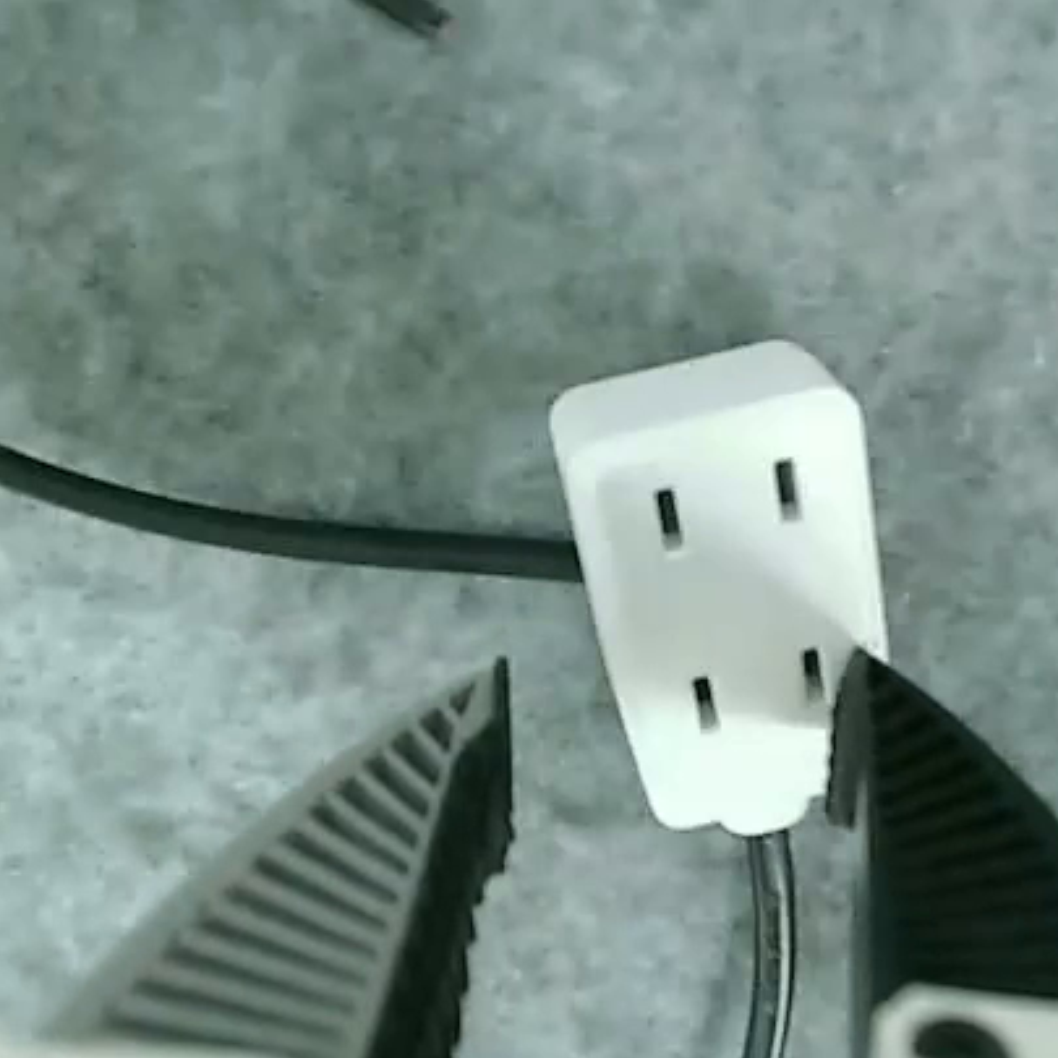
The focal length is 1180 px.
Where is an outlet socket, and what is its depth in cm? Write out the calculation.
Pixel: (717, 576)
Endpoints: (691, 361), (798, 819)
Size in the image = √((798 − 691)² + (819 − 361)²) = 470 px
Physical size ≈ 5.2 cm
Distance = focal length × physical size / size in the image = 1180 × 5.2 / 470 = 13.1 cm
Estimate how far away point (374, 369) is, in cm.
12.3
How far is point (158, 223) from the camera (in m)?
0.12
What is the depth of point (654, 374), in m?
0.12
